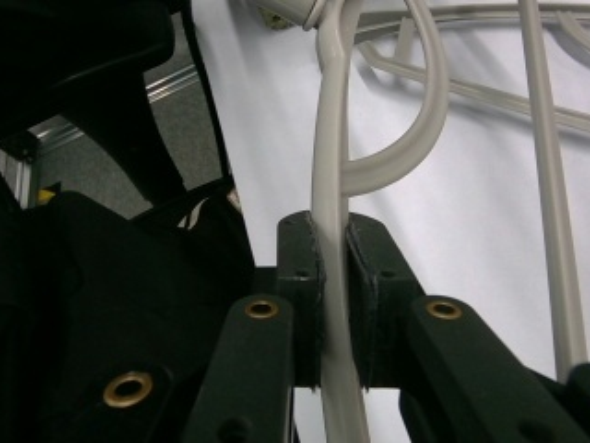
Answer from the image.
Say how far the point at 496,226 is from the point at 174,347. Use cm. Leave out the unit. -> 22.2
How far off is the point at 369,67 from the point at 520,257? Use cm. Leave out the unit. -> 17.7
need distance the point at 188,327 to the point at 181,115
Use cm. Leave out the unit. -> 115.3
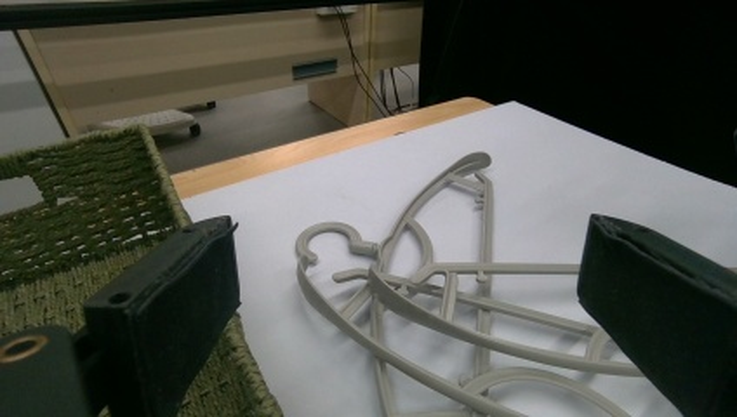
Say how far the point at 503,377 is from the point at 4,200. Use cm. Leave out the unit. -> 149.7
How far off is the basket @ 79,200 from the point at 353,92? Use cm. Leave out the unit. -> 165.7
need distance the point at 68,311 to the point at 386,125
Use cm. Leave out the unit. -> 49.9
